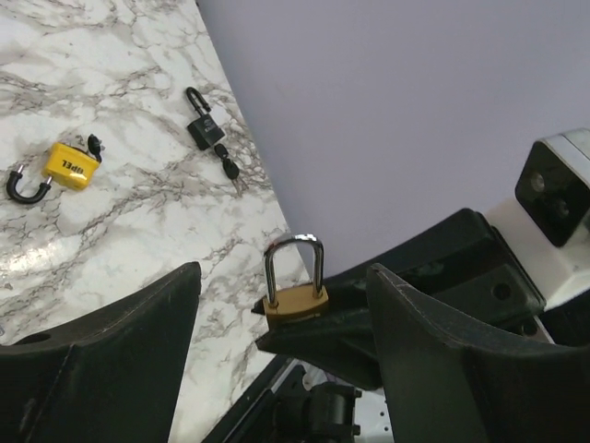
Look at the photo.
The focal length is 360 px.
**Question:** Do we move right or left to line up with the yellow lock near (70, 166)?
**Answer:** left

**Question:** how far is the hand from the small brass padlock near (304, 302) at the finger tips
I need it in centimetres. Digits only.
**Answer:** 2.8

**Question:** Forward distance along the approach axis, fingertips to the yellow lock near (70, 166) (centimetres)? Digits only.
**Answer:** 22.2

